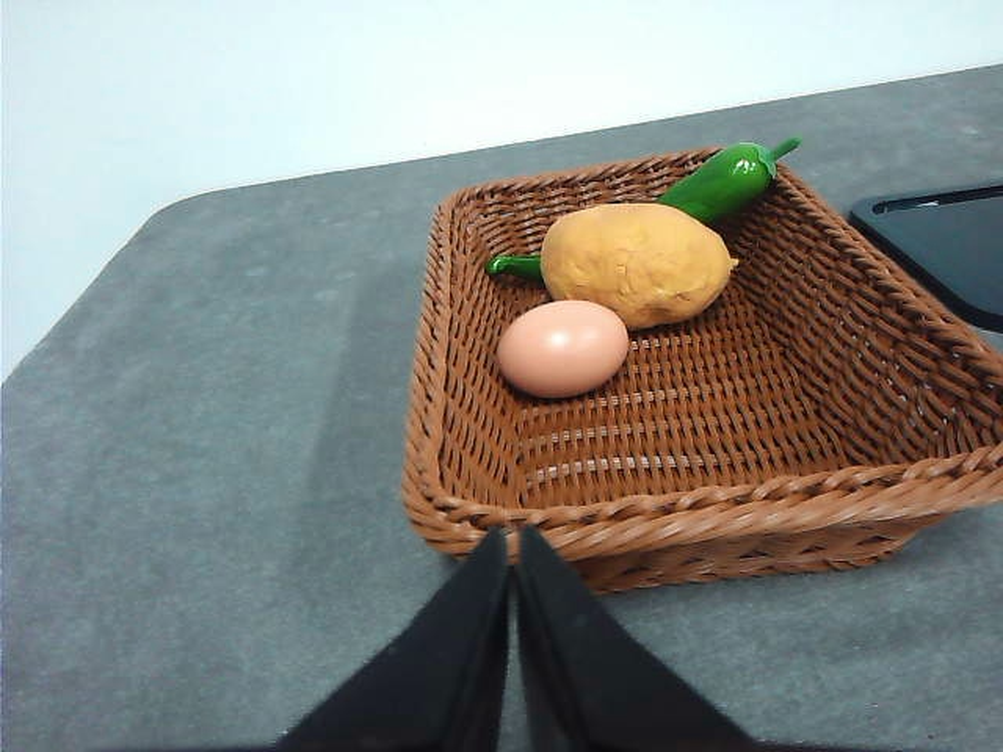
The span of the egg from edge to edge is 5.8 centimetres.
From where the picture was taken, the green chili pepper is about 37.9 centimetres away.
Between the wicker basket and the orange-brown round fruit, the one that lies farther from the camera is the orange-brown round fruit.
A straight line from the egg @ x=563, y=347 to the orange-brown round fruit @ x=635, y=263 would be 5.8 centimetres long.
